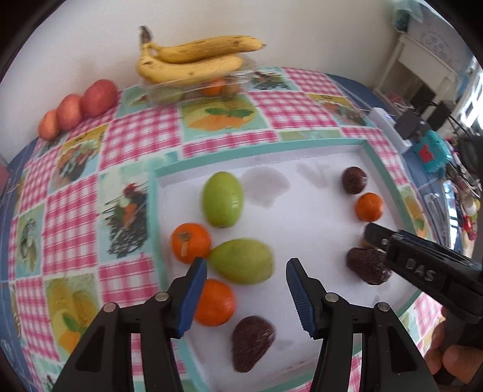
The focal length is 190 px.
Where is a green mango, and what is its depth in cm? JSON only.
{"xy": [244, 260], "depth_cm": 13.9}
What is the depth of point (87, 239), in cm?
15.7
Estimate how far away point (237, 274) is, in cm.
13.9
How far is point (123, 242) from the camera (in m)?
0.16
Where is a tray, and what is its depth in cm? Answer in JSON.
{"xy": [312, 223], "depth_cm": 18.7}
